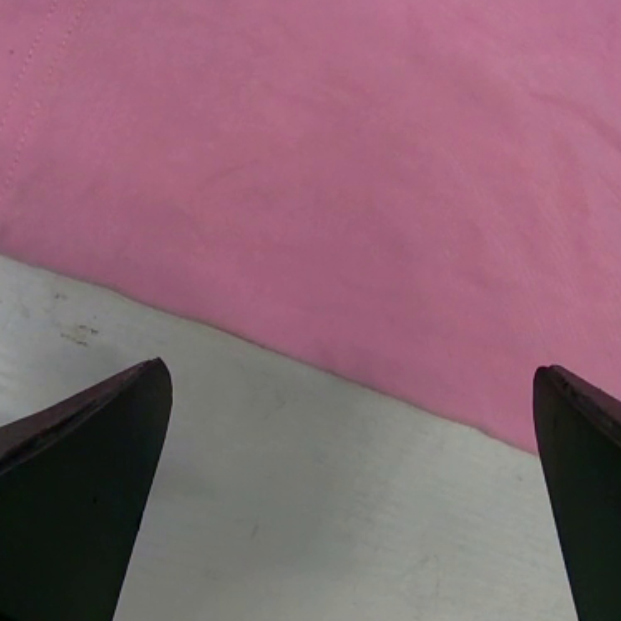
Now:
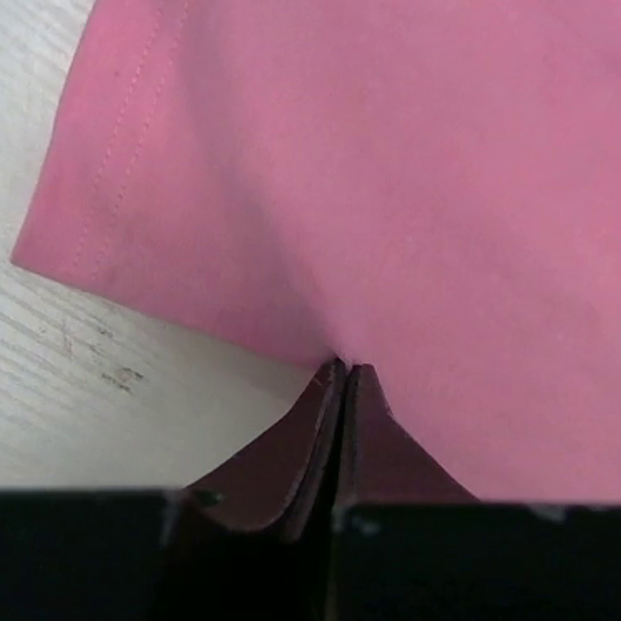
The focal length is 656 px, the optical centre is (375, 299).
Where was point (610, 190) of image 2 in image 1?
[477, 128]
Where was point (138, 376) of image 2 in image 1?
[93, 331]
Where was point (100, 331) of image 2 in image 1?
[53, 296]
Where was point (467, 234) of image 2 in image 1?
[362, 177]
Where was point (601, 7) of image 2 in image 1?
out of view
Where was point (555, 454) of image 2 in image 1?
[464, 357]
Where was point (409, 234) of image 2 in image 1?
[313, 182]
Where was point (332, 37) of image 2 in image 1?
[223, 19]
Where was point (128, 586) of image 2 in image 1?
on the gripper
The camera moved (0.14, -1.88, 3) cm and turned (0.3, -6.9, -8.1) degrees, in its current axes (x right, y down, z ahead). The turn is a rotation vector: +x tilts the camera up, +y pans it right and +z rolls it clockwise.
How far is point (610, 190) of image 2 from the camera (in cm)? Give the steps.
Match in image 1: (477, 128)
Lens distortion: small
Corrected for the turn = (477, 128) rotated by (-0.3, 6.9, 8.1) degrees = (583, 149)
Parallax in y = 149 - 190 = -41 px
Pixels from centre = 149 - 299 = -150 px
Depth = (focal length * move down - pixels from centre * move ahead) / parallax = (656 * (-1.88) - (-150) * 3) / (-41) = (-1233.28 - (-450)) / (-41) = -783.28 / (-41) = 19.1 cm
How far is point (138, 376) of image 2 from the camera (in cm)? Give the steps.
Match in image 1: (93, 331)
Lens distortion: small
Corrected for the turn = (93, 331) rotated by (-0.3, 6.9, 8.1) degrees = (180, 300)
Parallax in y = 300 - 376 = -76 px
Pixels from centre = 300 - 299 = 1 px
Depth = (focal length * move down - pixels from centre * move ahead) / parallax = (656 * (-1.88) - 1 * 3) / (-76) = (-1233.28 - 3) / (-76) = -1236.28 / (-76) = 16.3 cm
